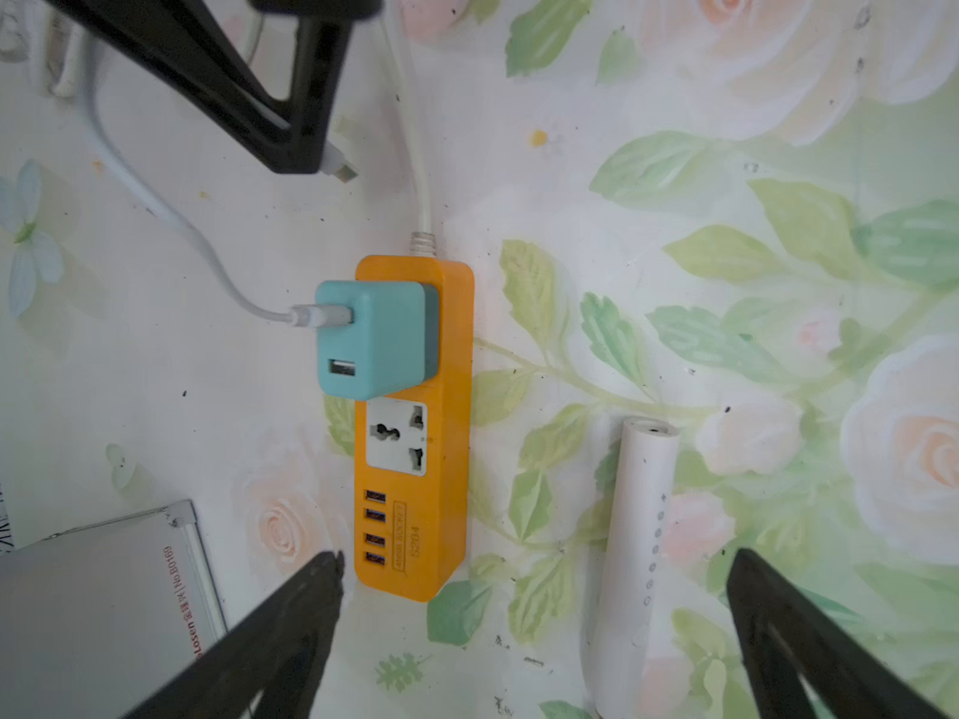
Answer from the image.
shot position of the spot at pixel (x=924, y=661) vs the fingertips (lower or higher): lower
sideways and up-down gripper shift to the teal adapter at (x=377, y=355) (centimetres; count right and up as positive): (-5.9, 1.9)
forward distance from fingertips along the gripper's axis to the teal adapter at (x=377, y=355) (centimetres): 6.8
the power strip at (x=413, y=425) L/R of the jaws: left
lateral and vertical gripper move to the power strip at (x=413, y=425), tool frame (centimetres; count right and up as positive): (-6.1, -3.3)
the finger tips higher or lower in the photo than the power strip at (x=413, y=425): lower
